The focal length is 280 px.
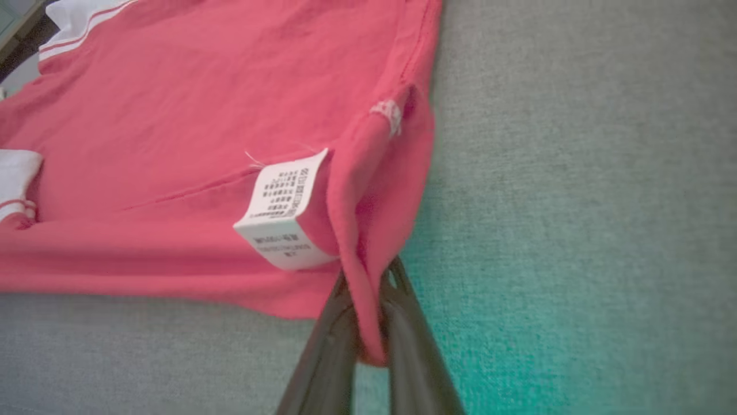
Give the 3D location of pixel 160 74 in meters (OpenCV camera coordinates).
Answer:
(-0.142, -0.106, 0.188)

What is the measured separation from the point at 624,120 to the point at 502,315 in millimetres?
90

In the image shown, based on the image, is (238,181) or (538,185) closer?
(538,185)

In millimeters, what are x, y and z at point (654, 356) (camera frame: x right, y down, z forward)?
(91, 40, 86)

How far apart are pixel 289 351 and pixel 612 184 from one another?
14.1 cm

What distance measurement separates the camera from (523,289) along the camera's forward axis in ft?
0.330

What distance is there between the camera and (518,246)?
104 millimetres

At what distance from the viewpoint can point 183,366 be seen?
0.425ft

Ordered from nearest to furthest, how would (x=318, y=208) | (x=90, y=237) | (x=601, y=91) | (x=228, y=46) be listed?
(x=318, y=208) → (x=601, y=91) → (x=90, y=237) → (x=228, y=46)

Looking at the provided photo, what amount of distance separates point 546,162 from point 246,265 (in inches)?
5.16

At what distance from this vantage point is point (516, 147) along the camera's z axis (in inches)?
4.47

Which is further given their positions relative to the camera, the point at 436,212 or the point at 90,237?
the point at 90,237

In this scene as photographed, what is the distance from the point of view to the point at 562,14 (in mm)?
129

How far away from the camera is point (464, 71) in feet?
0.426

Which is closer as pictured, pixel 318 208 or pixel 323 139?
pixel 318 208

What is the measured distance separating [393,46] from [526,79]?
2.59 inches

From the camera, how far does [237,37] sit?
17.6cm

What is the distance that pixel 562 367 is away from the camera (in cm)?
9.3

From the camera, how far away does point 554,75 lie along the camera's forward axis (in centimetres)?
11.9

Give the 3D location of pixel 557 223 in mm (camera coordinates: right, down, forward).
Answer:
(69, -2, 102)

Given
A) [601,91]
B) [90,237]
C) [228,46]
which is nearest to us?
[601,91]

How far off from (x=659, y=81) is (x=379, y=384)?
16.4cm

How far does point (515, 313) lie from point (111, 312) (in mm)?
195
